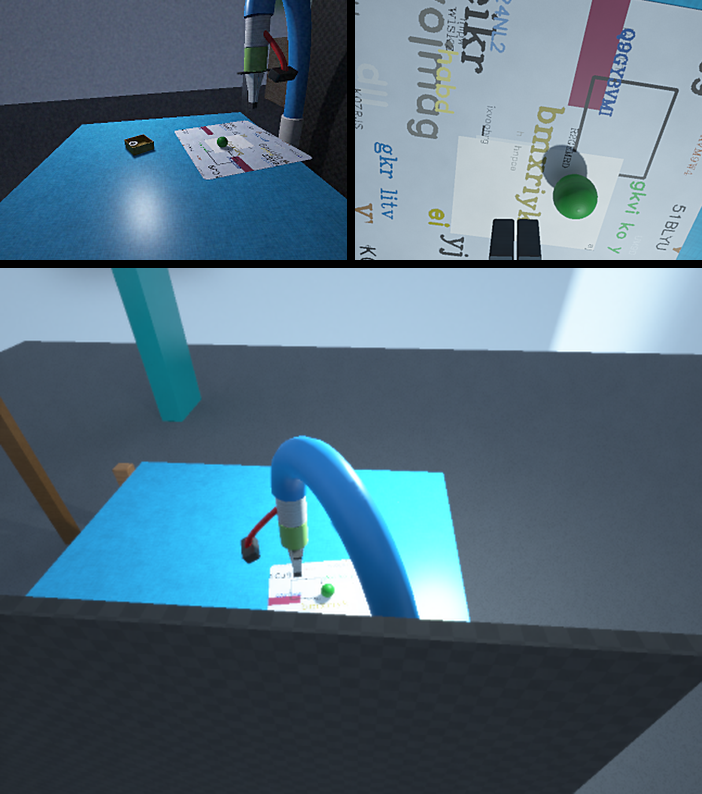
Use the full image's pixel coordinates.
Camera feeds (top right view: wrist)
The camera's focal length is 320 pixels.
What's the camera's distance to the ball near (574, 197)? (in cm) It's 26.3 centimeters away.
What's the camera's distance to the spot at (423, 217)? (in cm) It's 31.2 centimeters away.
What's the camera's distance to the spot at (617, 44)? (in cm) It's 24.9 centimeters away.
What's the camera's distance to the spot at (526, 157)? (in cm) It's 28.8 centimeters away.
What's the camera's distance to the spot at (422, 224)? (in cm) It's 31.6 centimeters away.
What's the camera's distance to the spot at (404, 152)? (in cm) It's 28.3 centimeters away.
